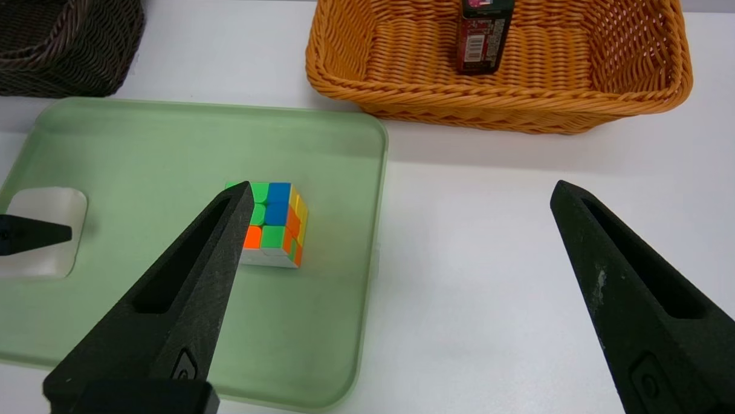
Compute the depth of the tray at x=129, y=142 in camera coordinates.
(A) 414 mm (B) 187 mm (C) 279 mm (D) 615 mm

A

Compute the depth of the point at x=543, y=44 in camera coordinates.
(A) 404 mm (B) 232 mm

A

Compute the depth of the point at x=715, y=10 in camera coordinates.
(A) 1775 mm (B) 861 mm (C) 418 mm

C

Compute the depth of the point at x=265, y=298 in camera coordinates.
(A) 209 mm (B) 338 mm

B

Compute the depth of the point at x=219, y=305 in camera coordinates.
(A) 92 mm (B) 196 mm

A

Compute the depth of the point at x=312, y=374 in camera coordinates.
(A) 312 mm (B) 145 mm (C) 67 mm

A

